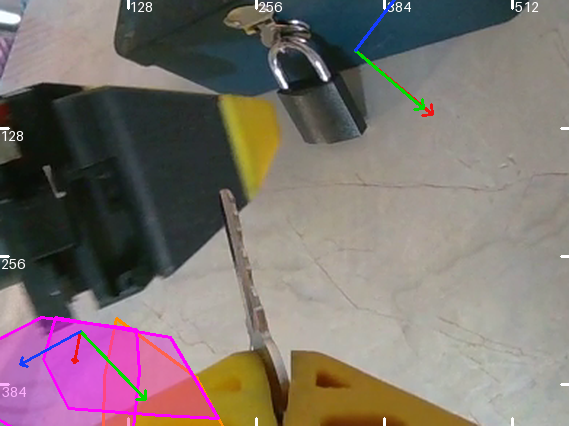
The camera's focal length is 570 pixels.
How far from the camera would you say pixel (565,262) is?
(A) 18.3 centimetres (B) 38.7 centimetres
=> (A) 18.3 centimetres
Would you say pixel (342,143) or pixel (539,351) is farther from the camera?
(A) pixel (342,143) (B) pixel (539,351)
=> (A) pixel (342,143)
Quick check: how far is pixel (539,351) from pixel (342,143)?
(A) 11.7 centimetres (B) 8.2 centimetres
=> (A) 11.7 centimetres
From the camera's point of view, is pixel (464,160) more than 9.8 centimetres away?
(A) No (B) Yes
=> (B) Yes
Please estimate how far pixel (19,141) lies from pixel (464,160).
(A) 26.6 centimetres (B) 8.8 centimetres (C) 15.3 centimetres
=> (C) 15.3 centimetres
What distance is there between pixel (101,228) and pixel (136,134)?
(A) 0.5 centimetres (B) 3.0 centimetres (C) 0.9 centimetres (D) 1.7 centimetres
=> (B) 3.0 centimetres
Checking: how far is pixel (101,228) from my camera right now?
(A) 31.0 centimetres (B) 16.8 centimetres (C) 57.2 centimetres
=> (B) 16.8 centimetres
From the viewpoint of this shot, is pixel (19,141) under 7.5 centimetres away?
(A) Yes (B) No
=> (B) No
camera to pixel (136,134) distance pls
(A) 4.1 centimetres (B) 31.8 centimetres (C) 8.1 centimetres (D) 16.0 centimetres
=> (D) 16.0 centimetres
